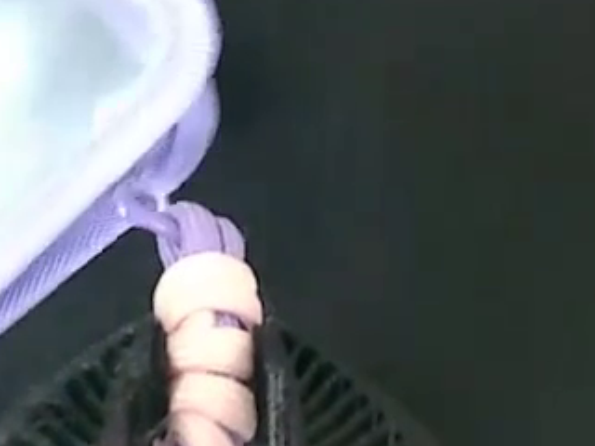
depth of pixel column 423, row 225	25.6 cm.
farther-by pixel column 577, row 103 vs pixel column 105, row 47	3.6 cm.
pixel column 577, row 103 distance from pixel column 423, row 225	6.2 cm.
depth at pixel column 475, row 84	25.7 cm.
Euclidean distance pixel column 417, row 121 to pixel column 488, row 65	2.8 cm.
pixel column 488, row 65 camera range	25.7 cm.
depth to pixel column 417, row 121	25.4 cm.
